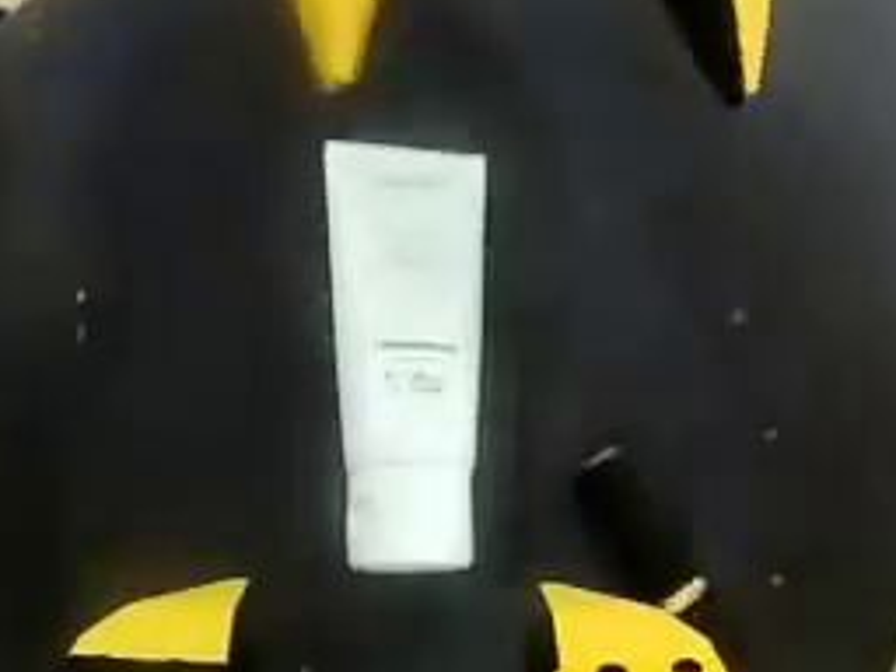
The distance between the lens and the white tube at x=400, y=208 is 0.201 metres.
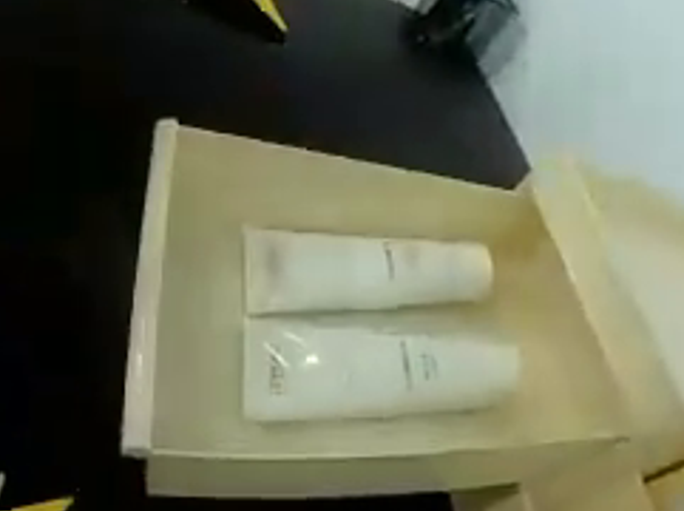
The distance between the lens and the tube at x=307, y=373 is 0.224 metres.
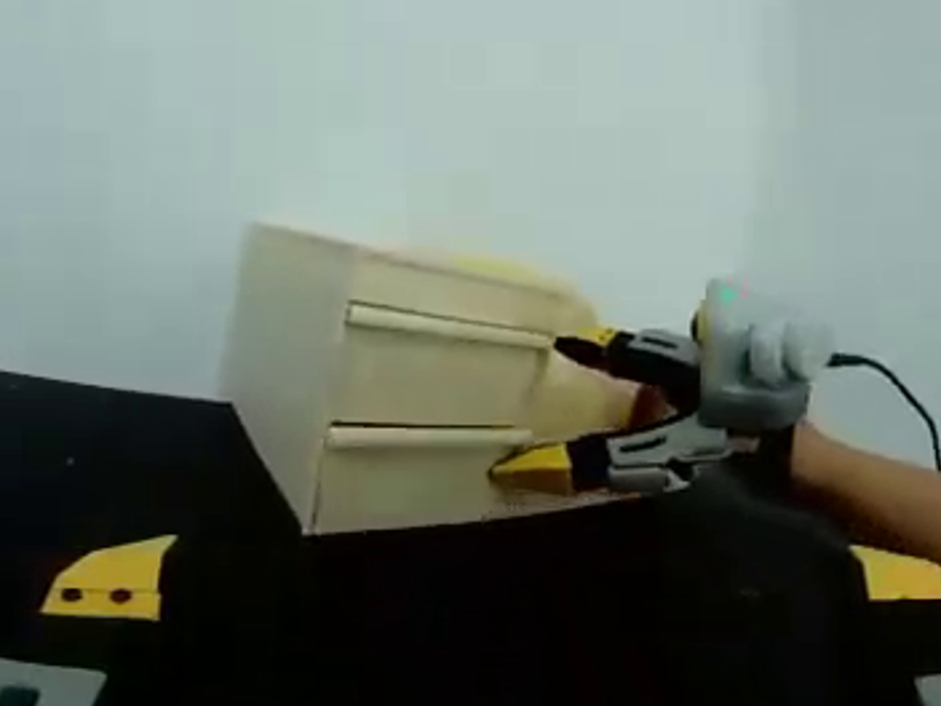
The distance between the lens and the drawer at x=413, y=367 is 0.279 metres.
